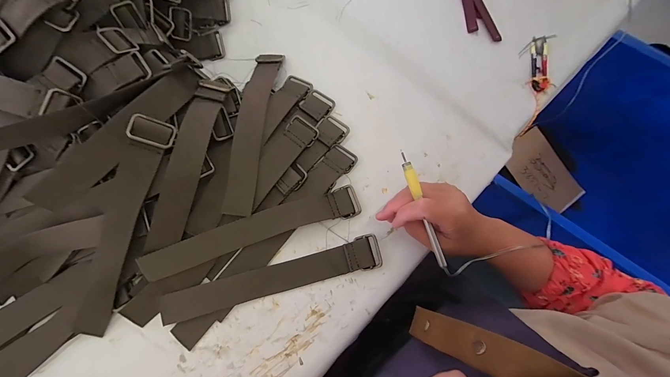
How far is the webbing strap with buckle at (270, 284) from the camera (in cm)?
36.1
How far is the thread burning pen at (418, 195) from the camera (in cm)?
31.9
